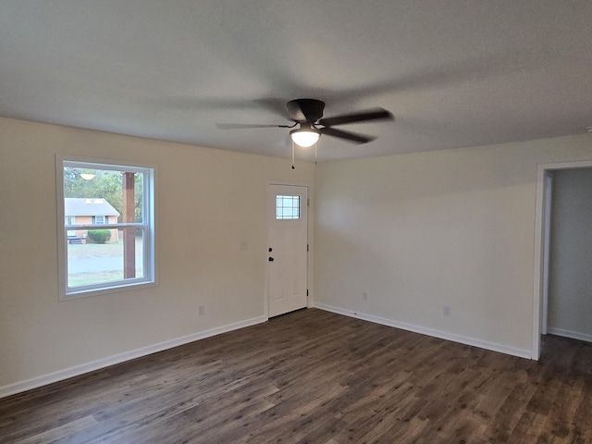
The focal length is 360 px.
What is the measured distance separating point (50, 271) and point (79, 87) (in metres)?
1.87

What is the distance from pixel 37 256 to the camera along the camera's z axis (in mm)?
3225

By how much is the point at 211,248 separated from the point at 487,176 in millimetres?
3401

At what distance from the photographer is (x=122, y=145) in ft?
12.2

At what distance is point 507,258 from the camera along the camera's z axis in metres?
4.06

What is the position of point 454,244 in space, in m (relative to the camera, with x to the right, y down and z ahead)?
(1.95, 0.28, 4.45)

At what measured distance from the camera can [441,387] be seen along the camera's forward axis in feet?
10.8

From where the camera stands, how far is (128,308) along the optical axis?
3.85 m

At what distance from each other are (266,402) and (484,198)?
10.6 feet

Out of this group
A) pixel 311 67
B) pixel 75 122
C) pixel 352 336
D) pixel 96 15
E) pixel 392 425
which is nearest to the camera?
pixel 96 15

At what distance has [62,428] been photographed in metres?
2.63

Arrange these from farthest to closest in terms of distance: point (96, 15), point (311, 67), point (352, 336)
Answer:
point (352, 336) → point (311, 67) → point (96, 15)

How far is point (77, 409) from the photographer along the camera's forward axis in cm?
288

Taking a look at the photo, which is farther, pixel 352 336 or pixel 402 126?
pixel 352 336

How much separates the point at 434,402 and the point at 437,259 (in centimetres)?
199

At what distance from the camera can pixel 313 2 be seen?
1.35 m

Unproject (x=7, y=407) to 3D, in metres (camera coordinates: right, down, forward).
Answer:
(-2.31, 1.49, 2.90)

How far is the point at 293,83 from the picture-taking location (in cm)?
217

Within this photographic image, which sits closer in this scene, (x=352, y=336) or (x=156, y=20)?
(x=156, y=20)

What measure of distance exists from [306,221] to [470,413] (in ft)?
11.7

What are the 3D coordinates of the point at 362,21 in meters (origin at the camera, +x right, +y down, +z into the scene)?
(0.27, -0.82, 1.48)

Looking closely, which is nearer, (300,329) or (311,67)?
(311,67)

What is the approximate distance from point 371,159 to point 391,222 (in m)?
0.95
